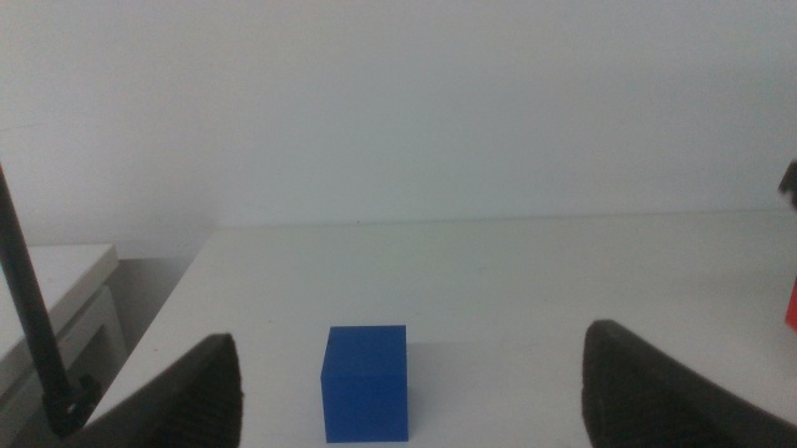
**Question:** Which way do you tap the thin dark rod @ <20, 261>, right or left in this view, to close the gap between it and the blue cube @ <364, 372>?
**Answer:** Right

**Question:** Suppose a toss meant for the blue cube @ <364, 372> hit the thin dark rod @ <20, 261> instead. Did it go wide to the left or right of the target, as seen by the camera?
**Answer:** Left

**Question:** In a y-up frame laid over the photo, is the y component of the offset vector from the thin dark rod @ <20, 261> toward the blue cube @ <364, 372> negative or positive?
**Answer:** Negative

